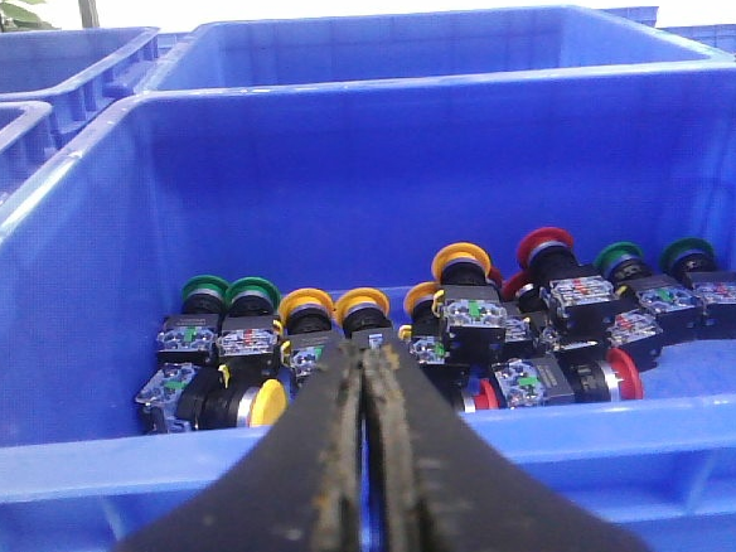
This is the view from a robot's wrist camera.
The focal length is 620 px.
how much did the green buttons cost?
can't tell from the photo

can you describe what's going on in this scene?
a dark gripper is reaching toward a blue plastic bin holding a bunch of push-button switches with green, yellow and red mushroom-shaped caps. the switches are piled together on the bottom of the bin, some standing and some lying on their sides. more blue bins sit behind and to the left.

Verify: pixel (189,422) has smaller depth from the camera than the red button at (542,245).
yes

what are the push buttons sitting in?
a blue plastic bin

